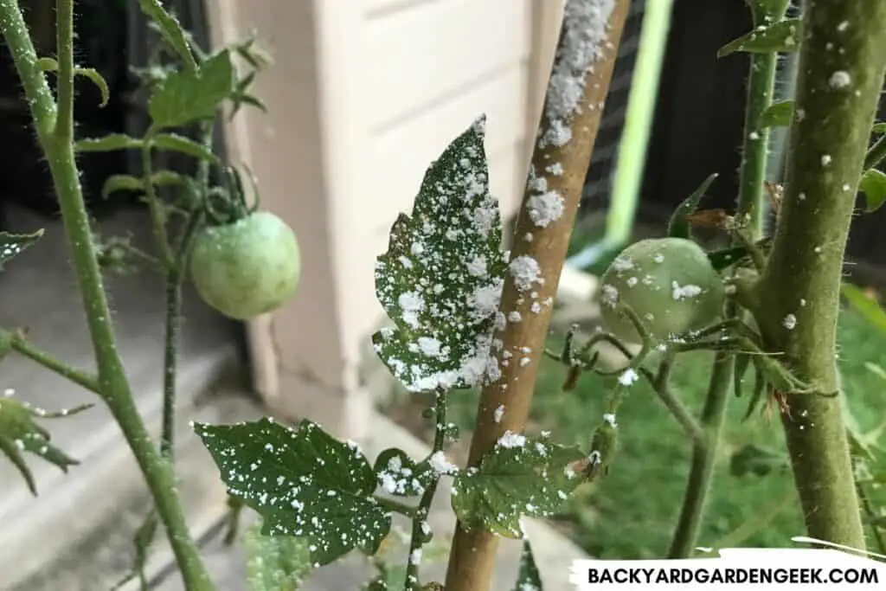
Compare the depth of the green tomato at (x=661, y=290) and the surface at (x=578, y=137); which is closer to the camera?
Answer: The surface at (x=578, y=137).
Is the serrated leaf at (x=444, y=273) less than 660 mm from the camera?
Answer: Yep.
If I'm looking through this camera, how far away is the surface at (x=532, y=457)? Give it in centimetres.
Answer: ~27.1 cm.
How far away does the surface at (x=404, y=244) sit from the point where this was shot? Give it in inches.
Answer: ~10.9 in.
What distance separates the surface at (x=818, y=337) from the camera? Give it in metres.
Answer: ~0.278 m.
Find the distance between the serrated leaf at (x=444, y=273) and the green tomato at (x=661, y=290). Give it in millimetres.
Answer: ~47 mm.
